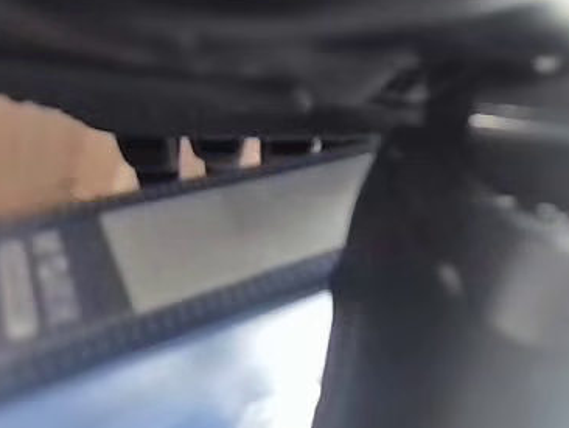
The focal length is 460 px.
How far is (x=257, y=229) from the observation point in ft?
0.267

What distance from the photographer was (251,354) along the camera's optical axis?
0.269 ft

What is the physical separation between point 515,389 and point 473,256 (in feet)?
0.050

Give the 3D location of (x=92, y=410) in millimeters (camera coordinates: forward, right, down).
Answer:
(78, -33, 34)

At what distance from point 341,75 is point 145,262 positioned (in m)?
0.044

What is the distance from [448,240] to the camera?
0.056 metres

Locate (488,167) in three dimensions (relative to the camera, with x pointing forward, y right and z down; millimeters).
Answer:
(55, 24, -5)

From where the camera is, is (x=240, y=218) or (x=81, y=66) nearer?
(x=81, y=66)

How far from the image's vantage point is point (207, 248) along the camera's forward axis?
0.259 feet

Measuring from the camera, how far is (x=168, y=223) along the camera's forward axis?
0.266 ft

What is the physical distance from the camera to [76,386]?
72 mm

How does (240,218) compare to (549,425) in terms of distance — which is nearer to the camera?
(549,425)

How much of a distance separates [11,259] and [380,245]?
0.060 meters

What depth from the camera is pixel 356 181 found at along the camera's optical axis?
0.291ft

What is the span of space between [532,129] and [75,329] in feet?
0.231

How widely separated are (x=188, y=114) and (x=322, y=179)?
3.0 cm

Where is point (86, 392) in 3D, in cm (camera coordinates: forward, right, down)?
(7.4, -3.2, 2.9)

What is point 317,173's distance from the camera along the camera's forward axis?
8.9 centimetres

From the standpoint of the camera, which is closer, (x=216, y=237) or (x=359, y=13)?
(x=359, y=13)

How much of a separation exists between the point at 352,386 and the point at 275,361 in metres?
0.022

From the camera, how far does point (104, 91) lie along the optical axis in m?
0.062
